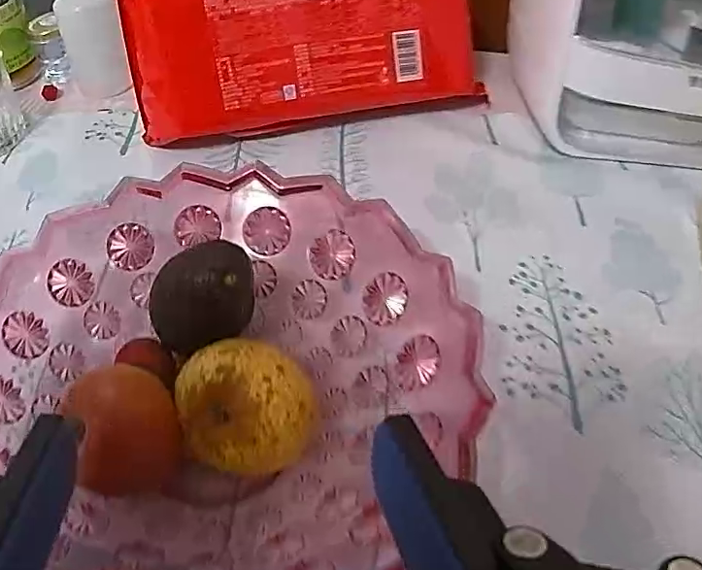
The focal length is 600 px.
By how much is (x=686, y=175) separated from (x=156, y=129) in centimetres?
46.4

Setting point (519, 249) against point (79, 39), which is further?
point (79, 39)

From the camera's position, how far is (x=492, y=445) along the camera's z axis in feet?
1.04

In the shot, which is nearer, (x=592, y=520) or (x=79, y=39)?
(x=592, y=520)

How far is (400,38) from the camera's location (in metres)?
0.44

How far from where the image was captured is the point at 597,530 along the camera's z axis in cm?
28.7

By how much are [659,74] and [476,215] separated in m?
0.18

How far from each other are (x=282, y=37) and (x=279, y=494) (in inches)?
12.55

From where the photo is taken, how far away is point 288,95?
439mm

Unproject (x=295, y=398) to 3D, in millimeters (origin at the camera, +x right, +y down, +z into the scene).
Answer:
(-25, 53, 273)

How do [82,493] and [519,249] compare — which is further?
[519,249]

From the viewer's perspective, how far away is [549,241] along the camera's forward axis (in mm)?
415

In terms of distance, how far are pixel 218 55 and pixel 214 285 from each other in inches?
8.53

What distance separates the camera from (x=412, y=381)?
297 mm

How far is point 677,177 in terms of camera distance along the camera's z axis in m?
0.47

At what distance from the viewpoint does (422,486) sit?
0.09 metres

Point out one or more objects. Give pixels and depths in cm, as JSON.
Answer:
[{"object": "pink scalloped plastic bowl", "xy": [436, 379], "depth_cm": 28.6}, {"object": "dark avocado", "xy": [200, 296], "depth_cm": 28.5}]

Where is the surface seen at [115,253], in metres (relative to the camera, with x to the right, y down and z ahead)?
(-0.141, -0.019, 0.336)
